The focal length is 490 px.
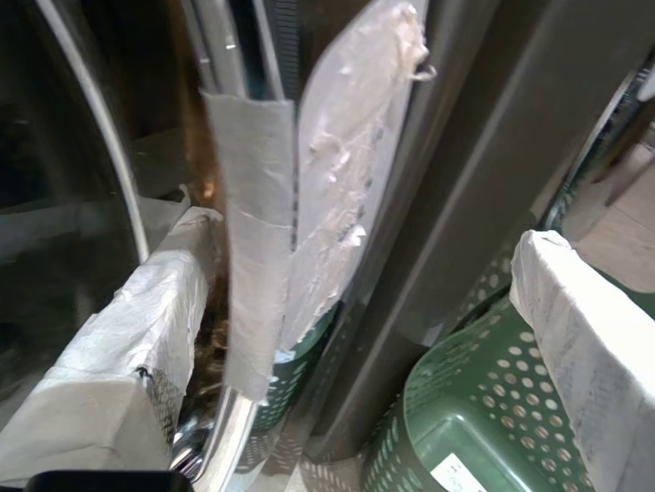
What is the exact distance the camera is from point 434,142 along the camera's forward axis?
0.231m

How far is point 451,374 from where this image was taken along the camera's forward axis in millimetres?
587

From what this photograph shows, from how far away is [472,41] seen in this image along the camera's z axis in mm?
195

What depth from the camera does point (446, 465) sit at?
0.623 m

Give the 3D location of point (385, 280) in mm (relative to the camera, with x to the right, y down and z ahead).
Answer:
(34, 21, 297)

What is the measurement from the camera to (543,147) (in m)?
0.255

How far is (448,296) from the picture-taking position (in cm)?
33.8

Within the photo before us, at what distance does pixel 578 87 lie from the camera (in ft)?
0.756

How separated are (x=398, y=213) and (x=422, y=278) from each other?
0.060 m

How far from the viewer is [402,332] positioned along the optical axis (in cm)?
34.5

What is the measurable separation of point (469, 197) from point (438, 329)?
0.143 m

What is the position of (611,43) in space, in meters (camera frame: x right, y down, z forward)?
(0.123, -0.088, 0.218)

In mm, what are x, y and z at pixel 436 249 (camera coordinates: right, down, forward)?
(61, 2, 281)

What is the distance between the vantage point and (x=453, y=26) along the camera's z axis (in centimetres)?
18.5
